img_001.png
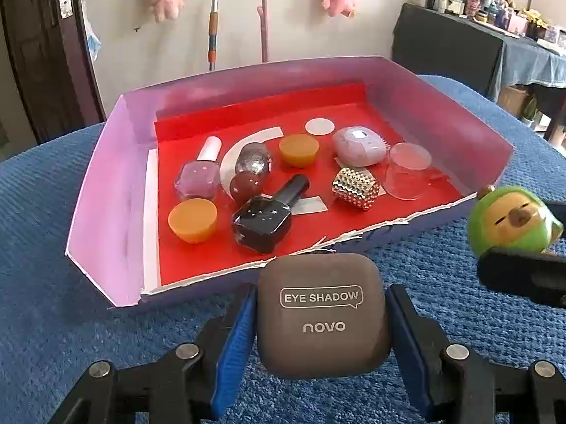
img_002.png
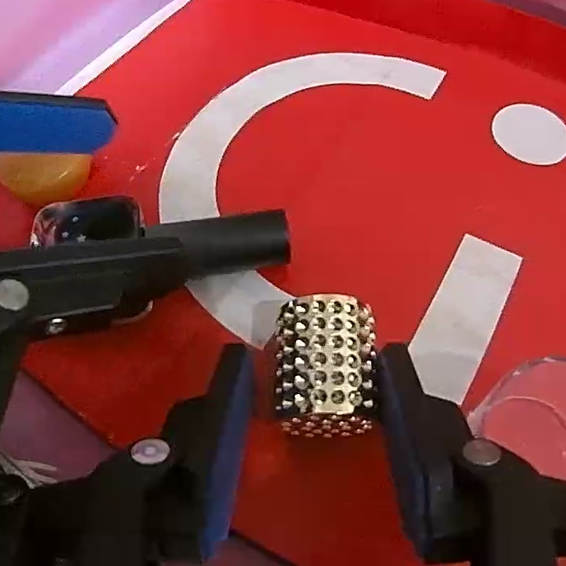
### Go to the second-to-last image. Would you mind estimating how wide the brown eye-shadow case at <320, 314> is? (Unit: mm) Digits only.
46

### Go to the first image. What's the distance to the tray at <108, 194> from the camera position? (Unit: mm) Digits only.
192

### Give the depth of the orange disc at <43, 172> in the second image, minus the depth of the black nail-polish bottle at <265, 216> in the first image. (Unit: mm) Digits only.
-48

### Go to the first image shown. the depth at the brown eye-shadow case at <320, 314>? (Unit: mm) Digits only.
101

